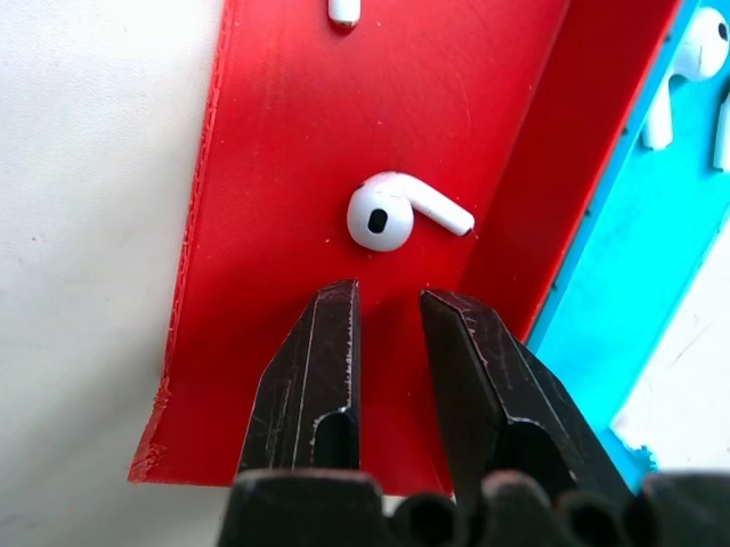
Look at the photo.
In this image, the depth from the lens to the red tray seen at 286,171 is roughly 0.095 meters.
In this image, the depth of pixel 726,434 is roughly 0.168 meters.
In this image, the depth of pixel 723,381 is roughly 0.157 meters.
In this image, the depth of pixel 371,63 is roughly 0.091 meters.
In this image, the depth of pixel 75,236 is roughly 0.094 meters.
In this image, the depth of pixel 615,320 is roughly 0.131 meters.
